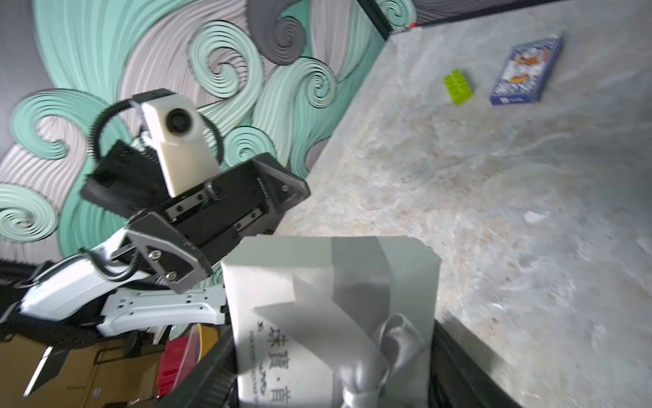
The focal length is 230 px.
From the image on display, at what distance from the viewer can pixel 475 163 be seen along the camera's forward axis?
0.367m

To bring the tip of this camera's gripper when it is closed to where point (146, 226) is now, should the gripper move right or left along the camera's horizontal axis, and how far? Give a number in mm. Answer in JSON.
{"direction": "left", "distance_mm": 140}

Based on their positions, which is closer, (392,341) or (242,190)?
(392,341)

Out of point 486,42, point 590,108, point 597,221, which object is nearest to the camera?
point 597,221

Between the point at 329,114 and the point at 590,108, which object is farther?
the point at 329,114

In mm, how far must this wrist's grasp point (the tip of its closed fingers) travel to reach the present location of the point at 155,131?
204

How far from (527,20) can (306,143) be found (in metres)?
0.578

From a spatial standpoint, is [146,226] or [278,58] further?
[278,58]

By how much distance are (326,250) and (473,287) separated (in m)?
0.304

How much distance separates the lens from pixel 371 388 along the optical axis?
71 mm

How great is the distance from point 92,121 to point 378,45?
818mm

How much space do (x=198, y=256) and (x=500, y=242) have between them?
0.346 meters

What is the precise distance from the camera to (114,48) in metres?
0.503

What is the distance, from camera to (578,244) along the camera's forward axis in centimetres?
25.1

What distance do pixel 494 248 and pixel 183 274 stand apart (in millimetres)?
357

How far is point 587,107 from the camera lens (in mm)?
291

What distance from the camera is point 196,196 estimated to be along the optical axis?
0.737ft

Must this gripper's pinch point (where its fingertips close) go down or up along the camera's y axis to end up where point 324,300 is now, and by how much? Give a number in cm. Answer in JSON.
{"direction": "up", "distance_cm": 2.1}

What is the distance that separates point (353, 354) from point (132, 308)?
501 millimetres

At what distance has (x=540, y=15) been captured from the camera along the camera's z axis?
0.383m

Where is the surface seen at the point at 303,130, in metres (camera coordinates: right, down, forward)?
(-0.093, -0.218, 0.754)

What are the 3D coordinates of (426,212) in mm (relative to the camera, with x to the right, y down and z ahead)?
(162, 17, 393)

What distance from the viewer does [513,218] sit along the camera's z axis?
0.993 feet

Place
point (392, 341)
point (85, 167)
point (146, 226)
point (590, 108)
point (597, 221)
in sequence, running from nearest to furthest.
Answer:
1. point (392, 341)
2. point (146, 226)
3. point (597, 221)
4. point (590, 108)
5. point (85, 167)

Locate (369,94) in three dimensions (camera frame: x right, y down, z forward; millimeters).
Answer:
(109, -286, 657)

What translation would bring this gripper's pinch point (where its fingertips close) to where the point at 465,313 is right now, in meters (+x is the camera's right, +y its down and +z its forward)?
(0.174, 0.086, 0.204)

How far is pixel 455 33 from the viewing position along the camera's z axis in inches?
19.97
